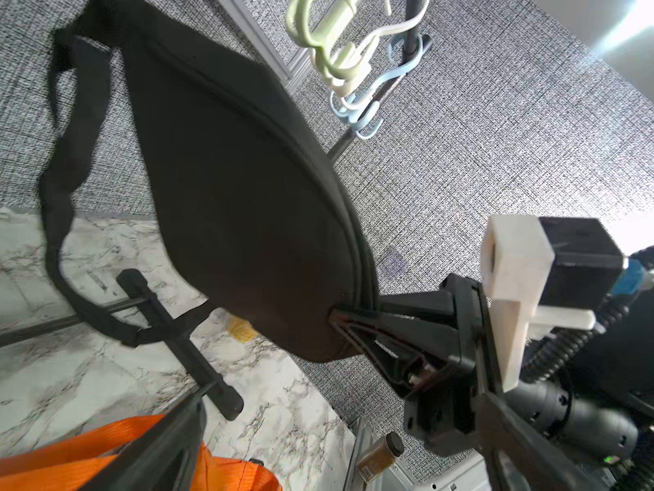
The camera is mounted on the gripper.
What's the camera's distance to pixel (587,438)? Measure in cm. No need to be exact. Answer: 16 centimetres
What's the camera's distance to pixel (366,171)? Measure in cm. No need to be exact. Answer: 68 centimetres
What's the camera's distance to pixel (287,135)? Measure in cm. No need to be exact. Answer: 13 centimetres
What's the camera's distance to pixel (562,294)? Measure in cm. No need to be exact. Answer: 11 centimetres
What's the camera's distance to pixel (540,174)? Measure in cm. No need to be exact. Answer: 59 centimetres
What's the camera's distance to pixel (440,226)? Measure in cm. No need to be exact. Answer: 65 centimetres
